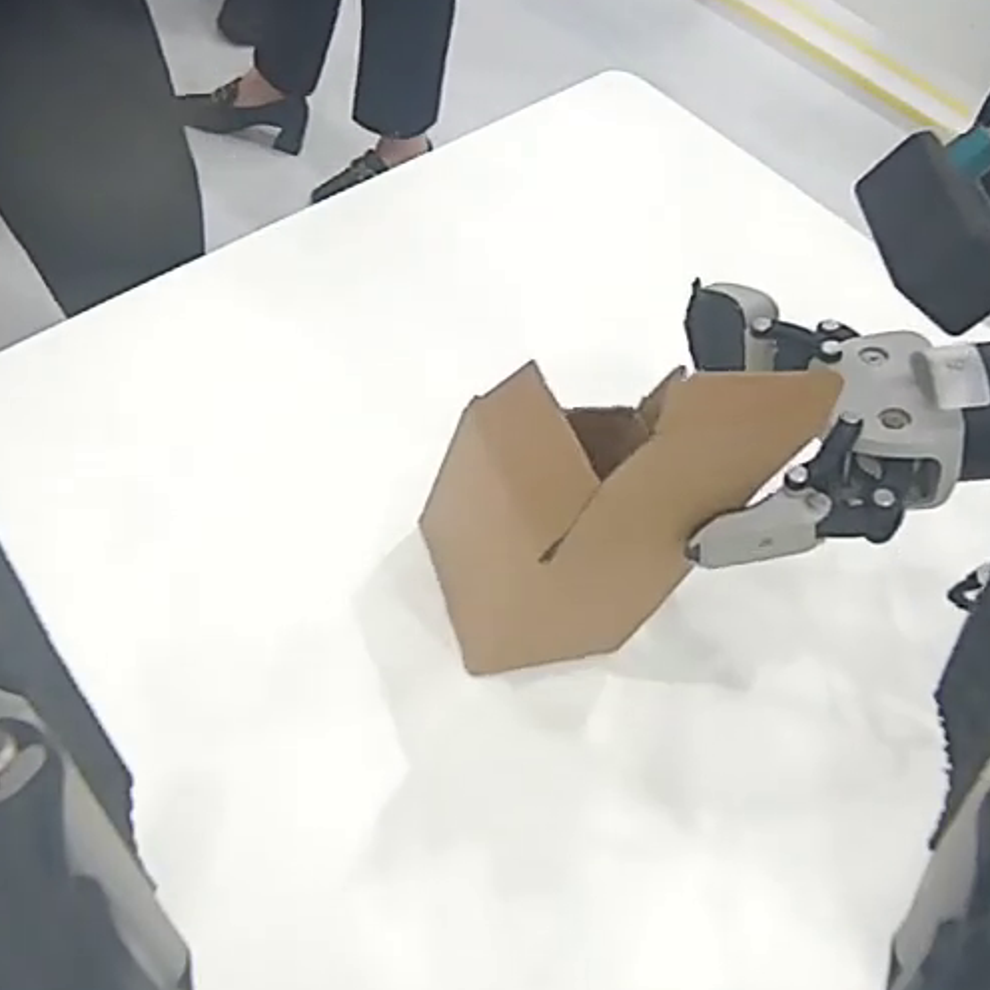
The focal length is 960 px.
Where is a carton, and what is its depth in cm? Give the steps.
Location: (543, 539)
Edge pixels: (500, 383), (687, 557)
Apparent span = sqrt((687 - 500)^2 + (557 - 383)^2) = 255 px
Physical span: about 10.0 cm
Distance from the camera = focal length * physical span / apparent span = 960 * 10.0 / 255 = 37.6 cm
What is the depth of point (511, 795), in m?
0.371
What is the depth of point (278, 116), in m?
1.645
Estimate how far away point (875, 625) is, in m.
0.521
